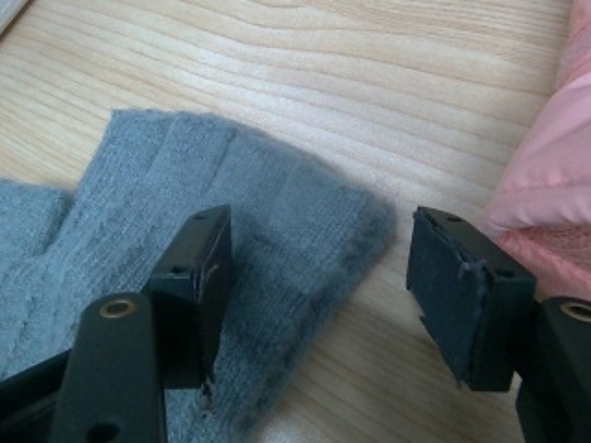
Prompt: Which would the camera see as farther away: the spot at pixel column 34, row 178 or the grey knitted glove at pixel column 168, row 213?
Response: The spot at pixel column 34, row 178.

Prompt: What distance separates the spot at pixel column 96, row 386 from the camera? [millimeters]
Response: Approximately 49mm.

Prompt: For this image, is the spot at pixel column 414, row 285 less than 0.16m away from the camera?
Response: yes

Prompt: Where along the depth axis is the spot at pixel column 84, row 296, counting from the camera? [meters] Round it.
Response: Estimated at 0.10m.

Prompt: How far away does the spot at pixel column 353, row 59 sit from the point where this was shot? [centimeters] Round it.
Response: I'd estimate 14cm.

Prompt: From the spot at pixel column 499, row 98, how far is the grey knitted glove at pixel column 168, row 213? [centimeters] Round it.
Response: Roughly 10cm.

